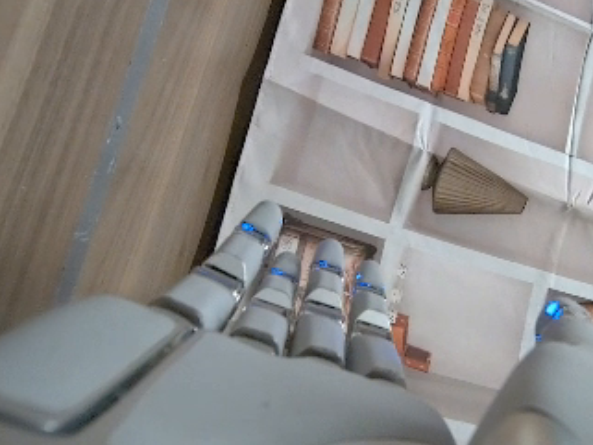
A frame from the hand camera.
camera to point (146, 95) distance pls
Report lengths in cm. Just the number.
29.3
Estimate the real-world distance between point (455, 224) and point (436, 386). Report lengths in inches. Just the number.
7.2
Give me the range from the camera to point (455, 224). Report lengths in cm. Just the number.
48.1
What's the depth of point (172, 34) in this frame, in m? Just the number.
0.306
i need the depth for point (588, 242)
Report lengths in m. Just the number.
0.462
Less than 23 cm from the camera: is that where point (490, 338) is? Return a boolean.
False
